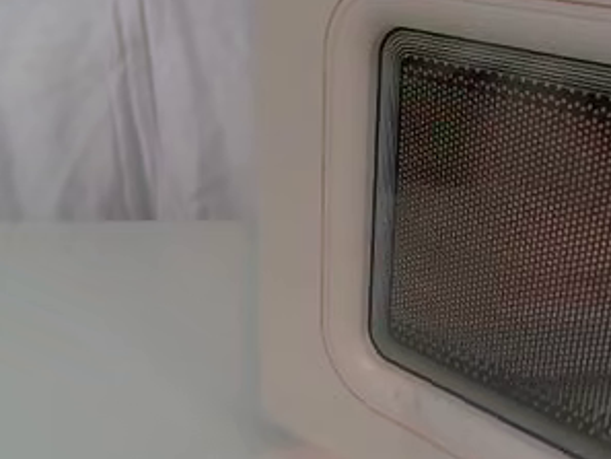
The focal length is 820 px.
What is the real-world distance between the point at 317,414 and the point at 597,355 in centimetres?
13.6

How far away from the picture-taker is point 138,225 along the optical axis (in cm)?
64.2

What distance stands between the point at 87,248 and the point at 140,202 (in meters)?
0.12

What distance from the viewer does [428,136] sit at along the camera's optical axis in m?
0.27

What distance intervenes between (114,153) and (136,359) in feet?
0.92

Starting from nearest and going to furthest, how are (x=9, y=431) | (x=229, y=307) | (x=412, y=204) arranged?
(x=412, y=204) → (x=9, y=431) → (x=229, y=307)

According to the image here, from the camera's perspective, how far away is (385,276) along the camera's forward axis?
0.980 ft

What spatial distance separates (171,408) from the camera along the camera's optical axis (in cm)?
42.0

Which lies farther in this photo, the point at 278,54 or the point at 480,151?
the point at 278,54

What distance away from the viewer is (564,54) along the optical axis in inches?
8.73

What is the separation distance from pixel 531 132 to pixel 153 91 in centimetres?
49.0

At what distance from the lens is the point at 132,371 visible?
0.45m

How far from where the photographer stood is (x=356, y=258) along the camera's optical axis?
0.30 meters

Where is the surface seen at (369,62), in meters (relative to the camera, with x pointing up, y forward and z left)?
(0.056, 0.272, -0.022)

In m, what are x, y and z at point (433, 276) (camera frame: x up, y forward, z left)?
(-0.016, 0.282, -0.045)

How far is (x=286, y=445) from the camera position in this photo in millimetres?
388

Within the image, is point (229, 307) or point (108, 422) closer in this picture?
point (108, 422)

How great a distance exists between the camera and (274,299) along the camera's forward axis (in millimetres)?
340

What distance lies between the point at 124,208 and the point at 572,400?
52.9 cm

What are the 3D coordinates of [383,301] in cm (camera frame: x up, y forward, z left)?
(-2.7, 30.3, -2.9)

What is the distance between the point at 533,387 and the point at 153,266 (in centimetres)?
35.9

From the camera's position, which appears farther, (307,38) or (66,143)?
(66,143)

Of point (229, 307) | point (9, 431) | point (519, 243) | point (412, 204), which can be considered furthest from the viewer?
point (229, 307)
